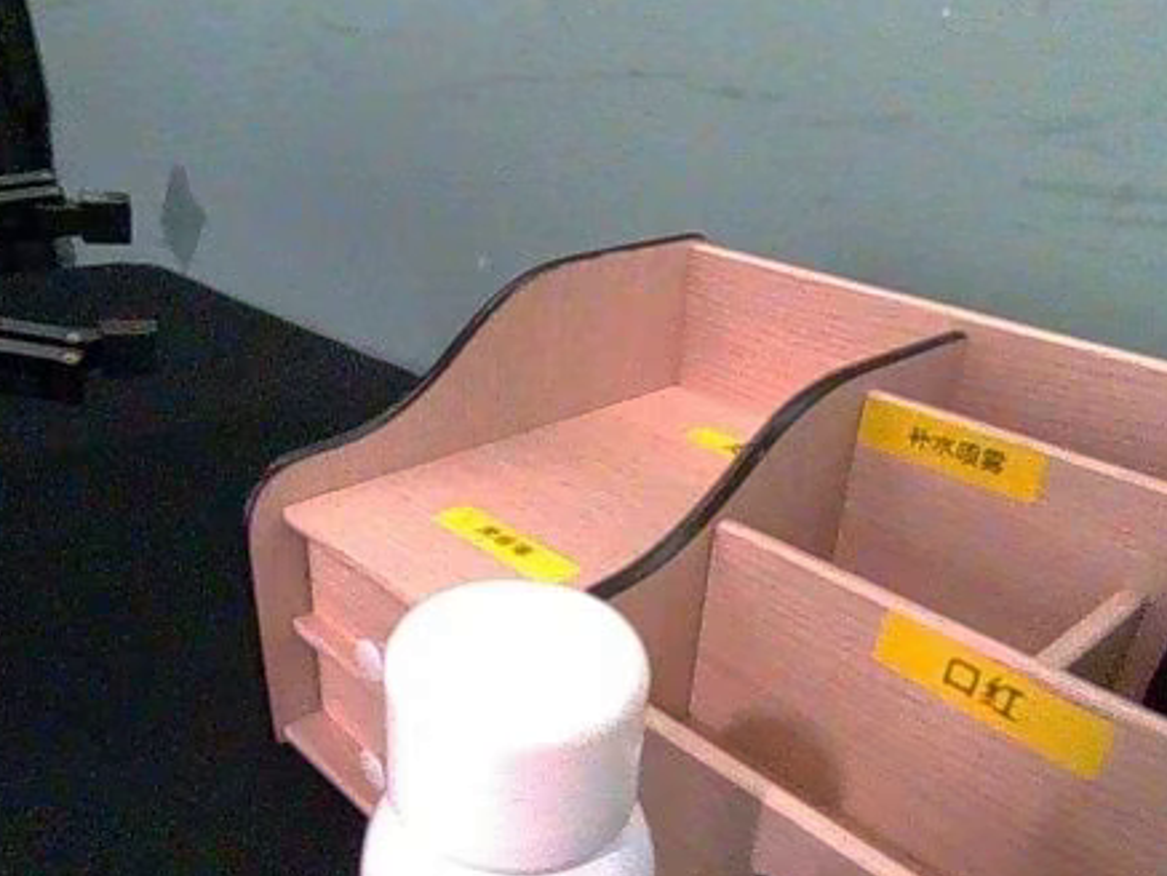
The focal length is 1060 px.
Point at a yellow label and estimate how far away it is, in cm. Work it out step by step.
Pixel: (927, 658)
Edge pixels: (883, 633), (1107, 756)
Size in the image = sqrt((1107 - 883)^2 + (756 - 633)^2) = 256 px
Physical size: about 4.9 cm
Depth = focal length * physical size / size in the image = 1060 * 4.9 / 256 = 20.3 cm
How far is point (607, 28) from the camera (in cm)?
46.6
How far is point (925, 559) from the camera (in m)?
0.284
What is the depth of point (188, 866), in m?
0.296
